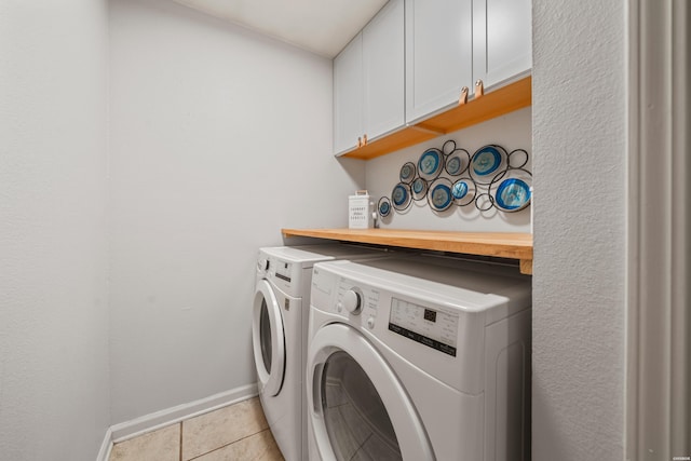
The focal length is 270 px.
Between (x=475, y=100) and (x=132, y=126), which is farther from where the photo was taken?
(x=132, y=126)

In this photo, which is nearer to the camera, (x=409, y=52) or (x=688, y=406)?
(x=688, y=406)

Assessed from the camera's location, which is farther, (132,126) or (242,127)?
(242,127)

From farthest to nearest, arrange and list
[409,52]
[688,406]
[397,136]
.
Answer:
[397,136] → [409,52] → [688,406]

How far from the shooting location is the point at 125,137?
4.33 feet

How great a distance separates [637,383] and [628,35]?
1.58 ft

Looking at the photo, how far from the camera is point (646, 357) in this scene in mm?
358

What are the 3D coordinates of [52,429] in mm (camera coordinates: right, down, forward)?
(-777, 527, 704)

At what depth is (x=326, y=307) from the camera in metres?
0.81

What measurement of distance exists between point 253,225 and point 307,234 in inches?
15.3

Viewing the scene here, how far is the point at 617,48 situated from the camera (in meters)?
0.39

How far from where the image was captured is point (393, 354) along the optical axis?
583 mm

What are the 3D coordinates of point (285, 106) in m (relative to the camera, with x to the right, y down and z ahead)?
(-0.40, -0.82, 1.76)

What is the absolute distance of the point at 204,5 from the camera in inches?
57.4

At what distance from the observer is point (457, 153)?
1424mm

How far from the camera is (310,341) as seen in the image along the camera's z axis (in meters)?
0.88

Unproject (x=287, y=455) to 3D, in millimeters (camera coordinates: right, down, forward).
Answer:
(-231, 898, 1062)

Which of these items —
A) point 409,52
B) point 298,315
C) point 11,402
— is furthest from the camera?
point 409,52

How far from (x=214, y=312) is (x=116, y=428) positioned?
0.66 meters

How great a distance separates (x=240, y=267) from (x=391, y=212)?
1.04m

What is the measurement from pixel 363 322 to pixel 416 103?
1045 millimetres

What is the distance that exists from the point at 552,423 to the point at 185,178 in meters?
1.71

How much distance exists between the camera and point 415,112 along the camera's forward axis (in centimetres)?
125
